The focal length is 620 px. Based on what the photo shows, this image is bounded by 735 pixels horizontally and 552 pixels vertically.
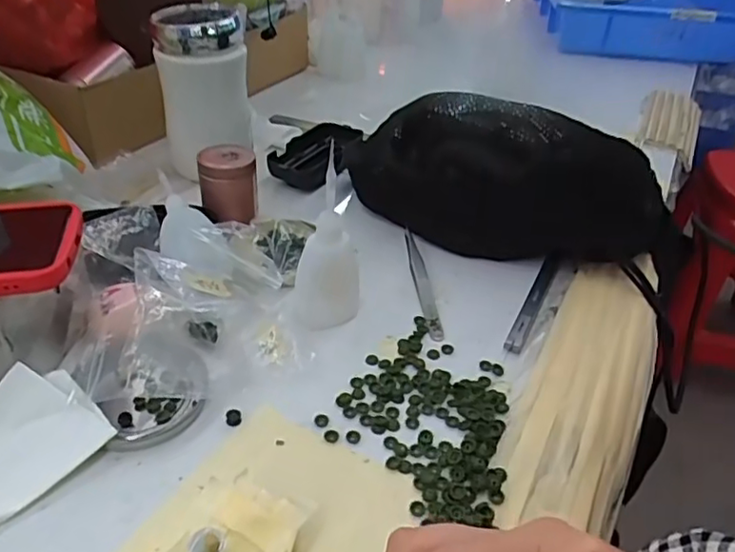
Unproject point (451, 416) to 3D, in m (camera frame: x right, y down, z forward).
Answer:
(0.049, 0.082, 0.362)

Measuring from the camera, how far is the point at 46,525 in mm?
294

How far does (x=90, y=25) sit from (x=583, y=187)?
1.498ft

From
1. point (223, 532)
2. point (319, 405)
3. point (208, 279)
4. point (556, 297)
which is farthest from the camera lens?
point (556, 297)

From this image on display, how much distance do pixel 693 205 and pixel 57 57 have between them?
125.2 cm

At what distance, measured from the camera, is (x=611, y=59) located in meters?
1.008

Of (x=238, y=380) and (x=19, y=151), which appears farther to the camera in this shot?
(x=19, y=151)

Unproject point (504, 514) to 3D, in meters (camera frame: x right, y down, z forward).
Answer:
(0.069, 0.121, 0.312)

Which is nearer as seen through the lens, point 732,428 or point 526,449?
point 526,449

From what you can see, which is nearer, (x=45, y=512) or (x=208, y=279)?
(x=45, y=512)

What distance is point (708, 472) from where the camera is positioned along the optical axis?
149.7cm

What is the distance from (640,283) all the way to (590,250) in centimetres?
4.6

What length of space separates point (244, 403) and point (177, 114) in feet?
0.992

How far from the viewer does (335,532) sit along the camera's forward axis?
30.3cm

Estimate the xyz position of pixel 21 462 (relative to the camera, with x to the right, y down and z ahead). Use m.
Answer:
(-0.176, 0.094, 0.313)

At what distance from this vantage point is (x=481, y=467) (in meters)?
0.327

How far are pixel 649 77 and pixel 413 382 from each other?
887 millimetres

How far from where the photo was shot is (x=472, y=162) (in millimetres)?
477

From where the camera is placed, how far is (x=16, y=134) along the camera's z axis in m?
0.443

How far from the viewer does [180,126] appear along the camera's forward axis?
0.551 metres

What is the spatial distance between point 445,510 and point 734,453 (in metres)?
1.484

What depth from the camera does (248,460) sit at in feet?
1.087

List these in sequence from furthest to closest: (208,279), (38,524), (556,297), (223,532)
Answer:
(556,297) > (208,279) > (38,524) > (223,532)
